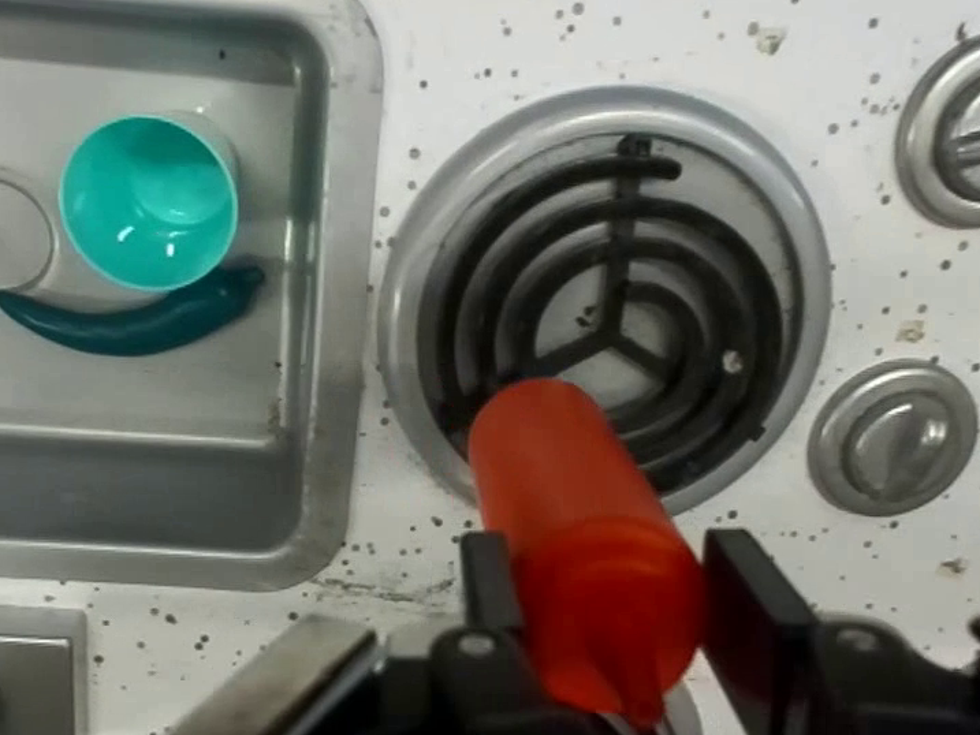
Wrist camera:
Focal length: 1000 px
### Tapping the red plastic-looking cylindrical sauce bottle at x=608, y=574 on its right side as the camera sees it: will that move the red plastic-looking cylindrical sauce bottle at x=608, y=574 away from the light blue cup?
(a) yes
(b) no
b

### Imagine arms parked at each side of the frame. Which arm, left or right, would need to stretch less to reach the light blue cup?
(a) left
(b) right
a

